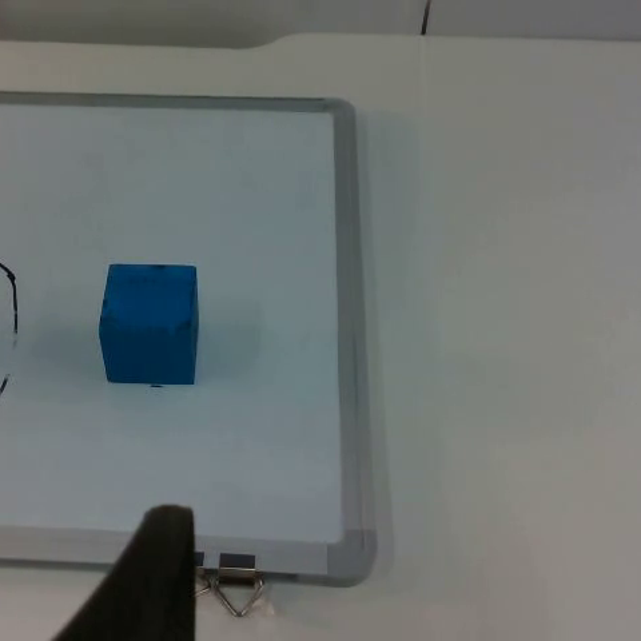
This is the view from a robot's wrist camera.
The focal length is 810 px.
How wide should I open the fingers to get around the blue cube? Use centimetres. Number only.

5.3

